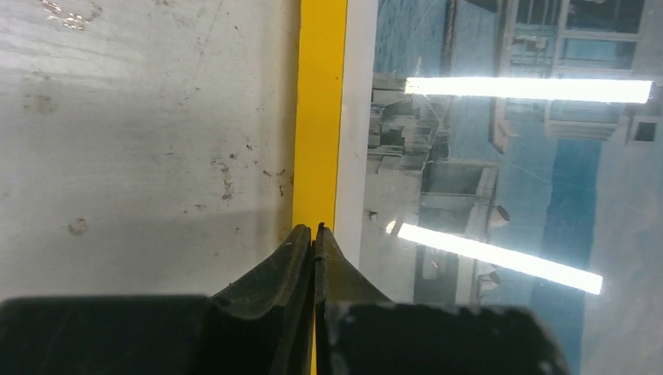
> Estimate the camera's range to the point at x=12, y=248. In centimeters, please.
12.9 centimeters
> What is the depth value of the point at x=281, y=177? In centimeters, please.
19.0 centimeters
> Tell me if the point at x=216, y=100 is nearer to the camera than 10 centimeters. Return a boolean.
False
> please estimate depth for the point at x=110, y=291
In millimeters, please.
150 millimeters
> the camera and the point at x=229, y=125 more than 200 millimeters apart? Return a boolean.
False
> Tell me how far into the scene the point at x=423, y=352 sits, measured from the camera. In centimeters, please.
3.0 centimeters
